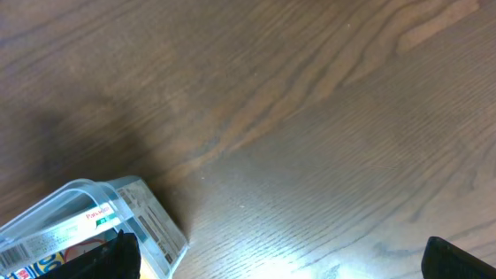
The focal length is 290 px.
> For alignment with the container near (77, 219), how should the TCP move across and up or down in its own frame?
left: 0.183 m and down: 0.089 m
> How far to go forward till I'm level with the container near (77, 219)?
0.135 m
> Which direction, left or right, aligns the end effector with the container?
left
